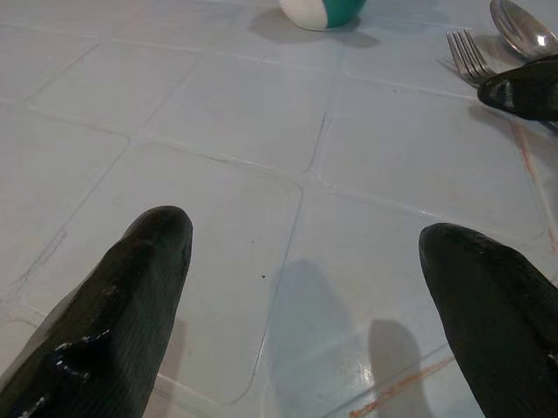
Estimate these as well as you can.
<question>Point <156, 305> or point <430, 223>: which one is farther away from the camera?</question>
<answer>point <430, 223></answer>
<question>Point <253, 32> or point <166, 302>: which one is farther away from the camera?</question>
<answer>point <253, 32></answer>
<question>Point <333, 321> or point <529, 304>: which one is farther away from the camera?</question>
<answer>point <333, 321></answer>
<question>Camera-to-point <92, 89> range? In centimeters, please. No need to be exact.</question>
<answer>~25 cm</answer>
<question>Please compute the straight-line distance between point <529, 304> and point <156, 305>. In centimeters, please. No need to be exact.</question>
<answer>~7 cm</answer>
